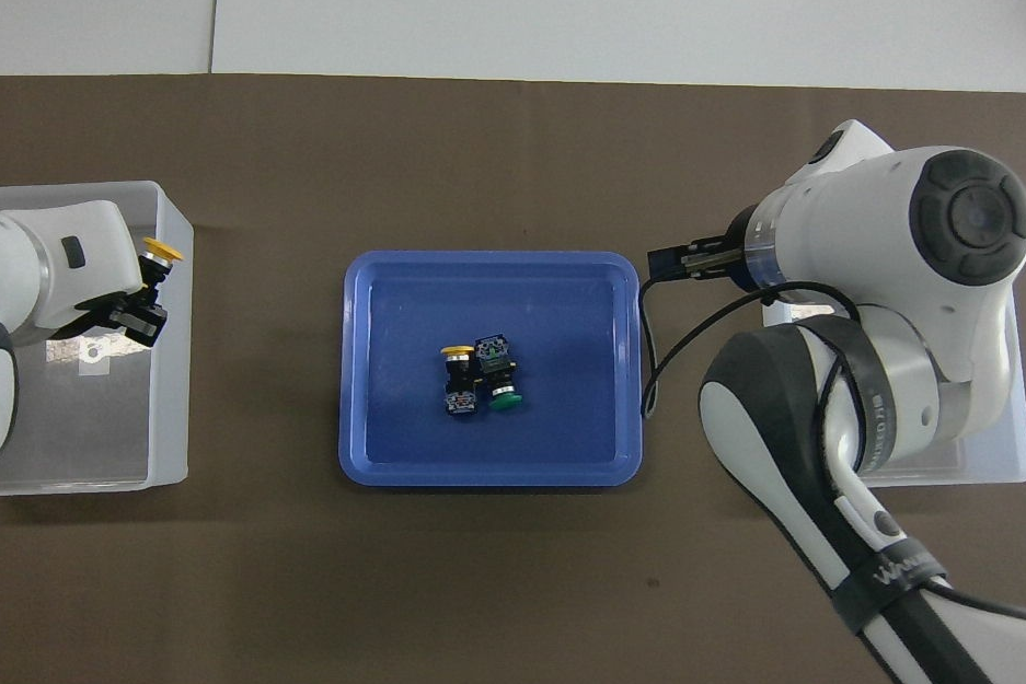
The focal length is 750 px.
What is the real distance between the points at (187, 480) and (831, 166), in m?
0.728
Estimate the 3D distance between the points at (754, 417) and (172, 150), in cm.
80.5
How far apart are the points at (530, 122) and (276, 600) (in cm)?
64.0
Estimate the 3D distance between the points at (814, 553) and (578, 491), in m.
0.463
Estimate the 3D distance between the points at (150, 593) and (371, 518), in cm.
25.2
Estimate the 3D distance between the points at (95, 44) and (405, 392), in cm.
59.1
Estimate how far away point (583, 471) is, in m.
0.842
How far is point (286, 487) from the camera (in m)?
0.857
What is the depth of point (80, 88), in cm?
92.9
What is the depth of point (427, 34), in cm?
93.9
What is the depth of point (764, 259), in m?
0.518
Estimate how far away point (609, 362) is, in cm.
88.0
